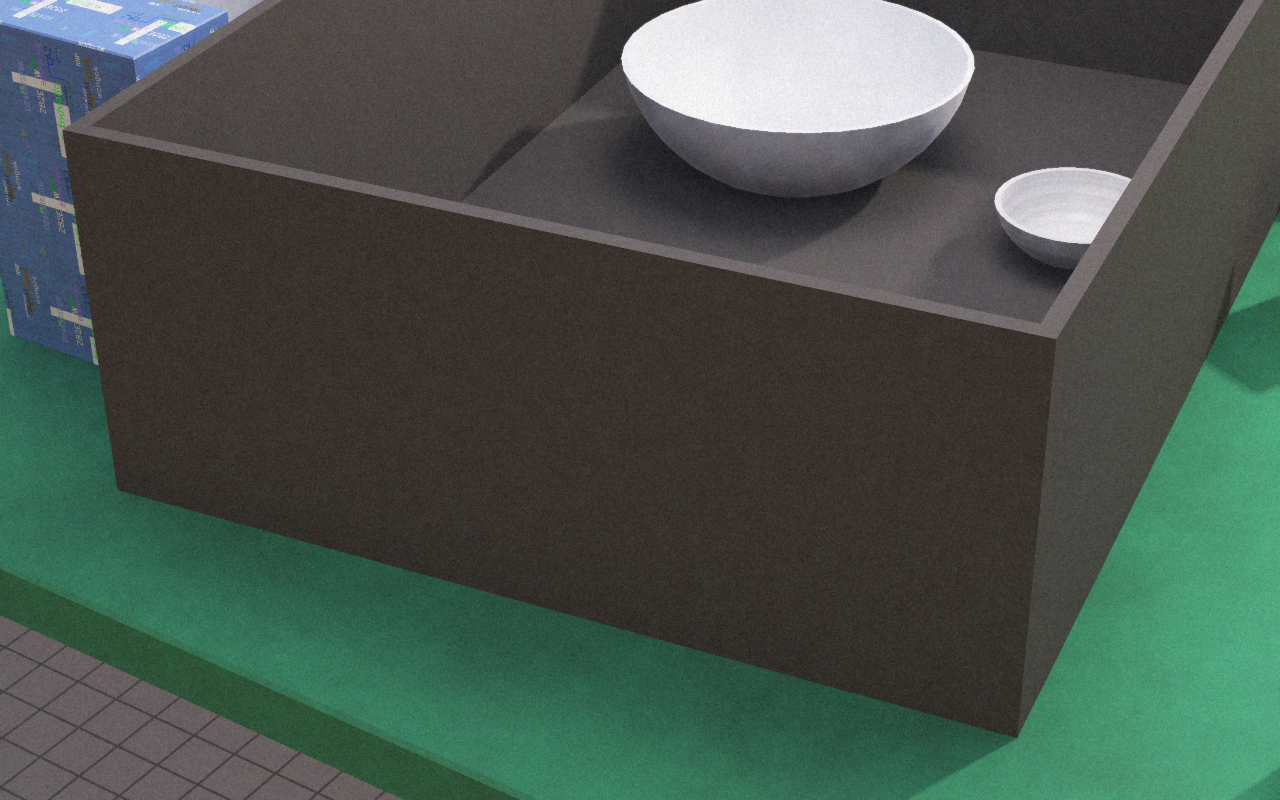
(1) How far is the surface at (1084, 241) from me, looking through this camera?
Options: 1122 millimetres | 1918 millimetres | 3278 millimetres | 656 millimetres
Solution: 1122 millimetres
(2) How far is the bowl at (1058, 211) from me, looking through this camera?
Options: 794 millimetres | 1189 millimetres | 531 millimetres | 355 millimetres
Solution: 1189 millimetres
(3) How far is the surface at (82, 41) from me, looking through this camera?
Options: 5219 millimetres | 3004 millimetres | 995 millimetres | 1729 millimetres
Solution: 995 millimetres
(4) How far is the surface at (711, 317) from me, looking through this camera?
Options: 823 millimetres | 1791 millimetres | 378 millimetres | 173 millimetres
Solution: 823 millimetres
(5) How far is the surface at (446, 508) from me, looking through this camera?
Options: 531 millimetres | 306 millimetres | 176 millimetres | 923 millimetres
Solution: 923 millimetres
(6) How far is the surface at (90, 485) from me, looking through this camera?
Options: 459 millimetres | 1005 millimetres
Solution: 1005 millimetres
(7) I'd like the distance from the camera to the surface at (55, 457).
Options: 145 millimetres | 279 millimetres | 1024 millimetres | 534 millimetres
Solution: 1024 millimetres
